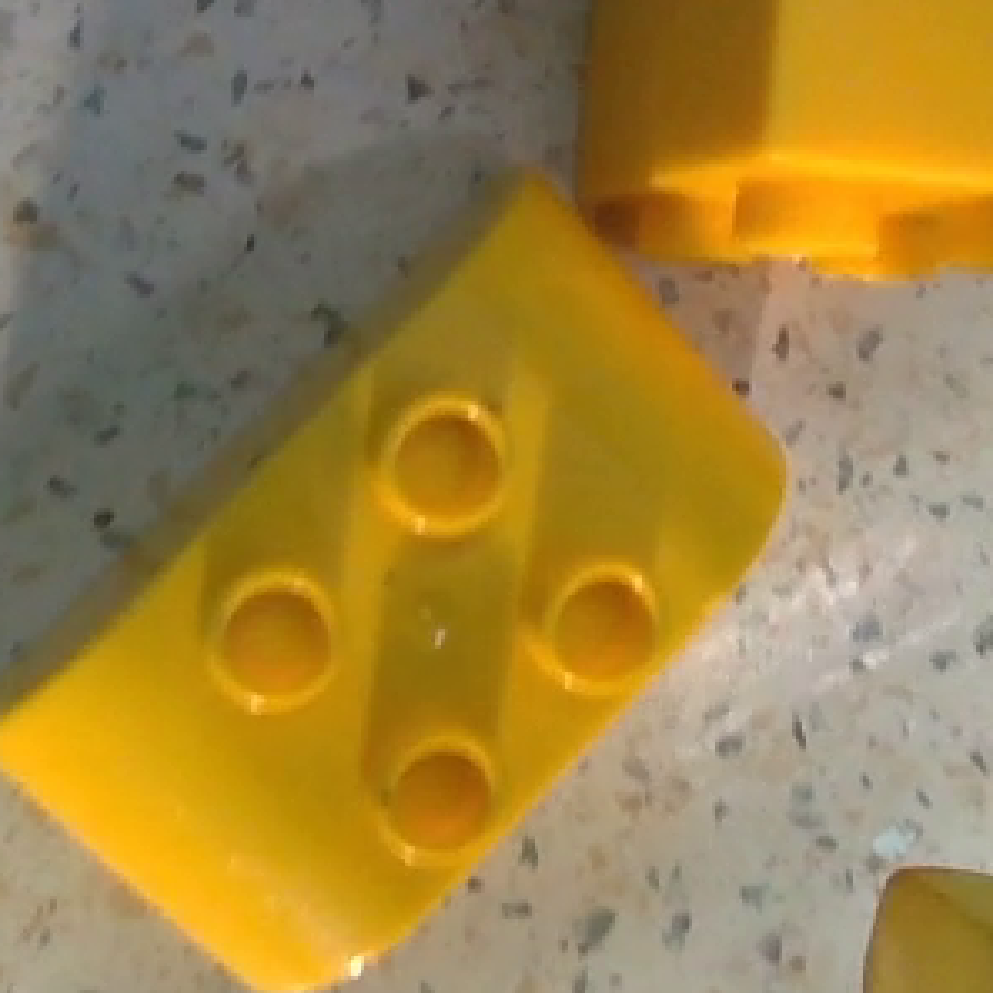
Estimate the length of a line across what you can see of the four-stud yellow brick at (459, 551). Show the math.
Actual span ~ 5.7 cm
Endpoints: (125, 881), (680, 334)
Span in pixels = sqrt((680 - 125)**2 + (881 - 334)**2) = 779 px
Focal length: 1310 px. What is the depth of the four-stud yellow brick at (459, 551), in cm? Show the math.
Depth = focal length * actual span / span in pixels = 1310 * 5.7 / 779 = 9.6 cm
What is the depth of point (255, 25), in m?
0.10
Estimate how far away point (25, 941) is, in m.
0.11
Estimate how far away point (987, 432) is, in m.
0.12
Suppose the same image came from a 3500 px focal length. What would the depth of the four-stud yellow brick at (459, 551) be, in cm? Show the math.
Depth = focal length * actual span / span in pixels = 3500 * 5.7 / 779 = 25.6 cm
